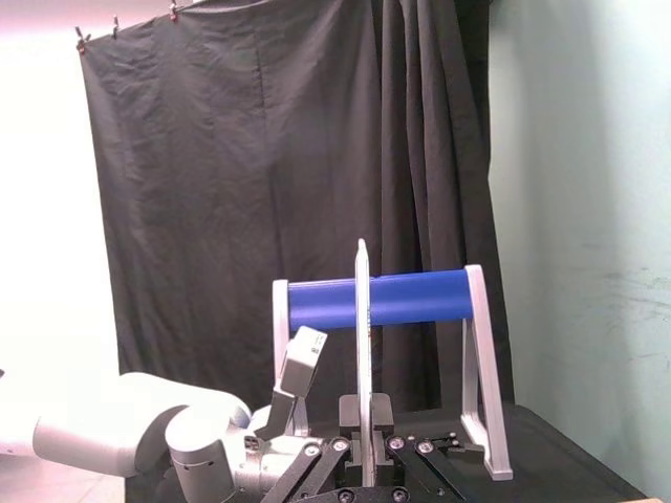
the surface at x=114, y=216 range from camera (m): 1.46
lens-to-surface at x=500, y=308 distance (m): 0.93
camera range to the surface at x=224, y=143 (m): 1.35
